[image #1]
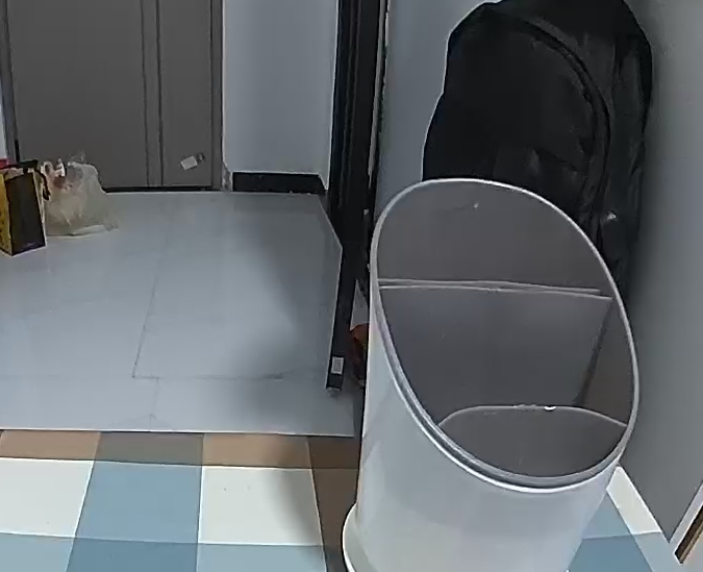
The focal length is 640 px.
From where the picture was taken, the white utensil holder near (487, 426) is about 229mm away.
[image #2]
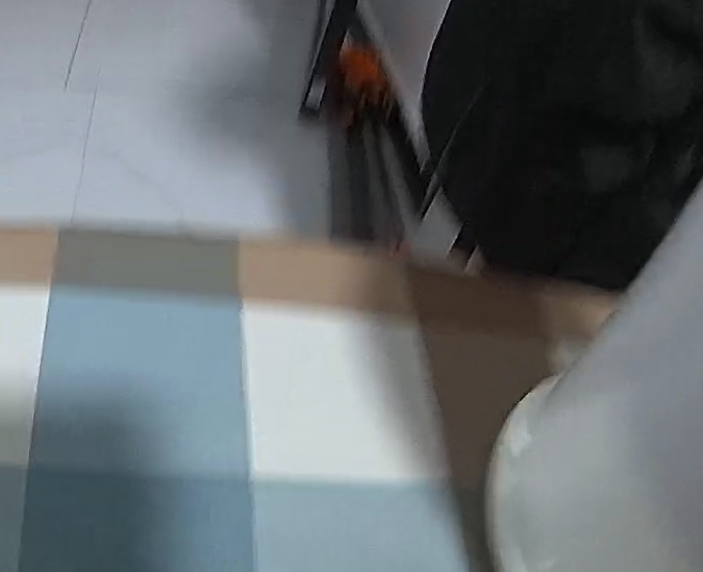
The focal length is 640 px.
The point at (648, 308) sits 140mm from the camera.
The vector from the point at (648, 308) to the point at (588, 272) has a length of 319mm.
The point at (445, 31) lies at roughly 555mm from the camera.
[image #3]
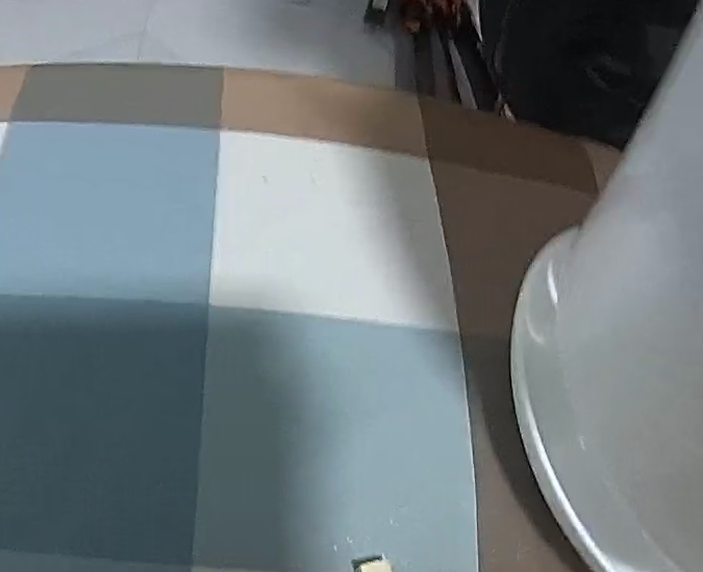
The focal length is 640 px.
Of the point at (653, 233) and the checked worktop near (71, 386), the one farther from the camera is the checked worktop near (71, 386).
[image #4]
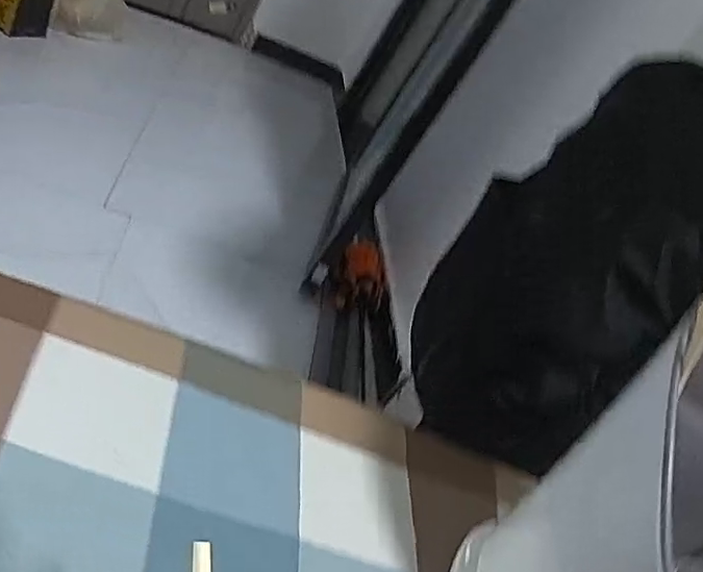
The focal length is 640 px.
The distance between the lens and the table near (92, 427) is 234mm.
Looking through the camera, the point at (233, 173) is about 1425mm away.
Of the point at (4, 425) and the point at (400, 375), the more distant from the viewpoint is the point at (400, 375).
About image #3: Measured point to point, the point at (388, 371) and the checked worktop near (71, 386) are 75mm apart.
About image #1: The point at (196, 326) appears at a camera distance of 1412mm.
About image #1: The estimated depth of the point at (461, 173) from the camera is 575mm.
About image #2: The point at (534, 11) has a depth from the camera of 418mm.
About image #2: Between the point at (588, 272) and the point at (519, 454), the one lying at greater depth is the point at (588, 272).
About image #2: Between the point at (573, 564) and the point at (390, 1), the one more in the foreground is the point at (573, 564).
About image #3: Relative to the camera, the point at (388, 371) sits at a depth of 156mm.
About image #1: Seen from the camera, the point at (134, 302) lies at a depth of 1492mm.
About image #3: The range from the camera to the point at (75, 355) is 137mm.
